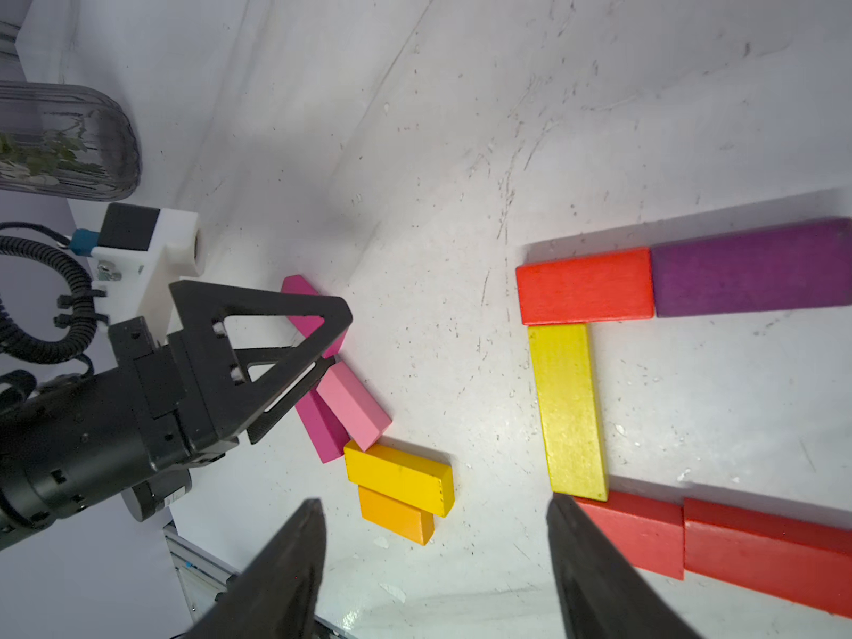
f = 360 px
**Quick one: gripper-relative move to the red block at [584, 286], all three components? Answer in a sentence.**
Getting the fingertips onto the red block at [584, 286] requires moving 70 mm right, 23 mm up and 93 mm forward.

**How far to the left or right of where the gripper is pointing is the dark purple block at [752, 269]? Answer in a sentence.**
The left/right gap between the gripper fingers and the dark purple block at [752, 269] measures 120 mm right.

**Tell the distance of the fingers tips to the long yellow block at [570, 412]. Answer in a sentence.**
Measured from the fingertips, the long yellow block at [570, 412] is 114 mm away.

**Is the dark purple block at [752, 269] still farther away than 91 mm along the line the tool tip is pointing?**
no

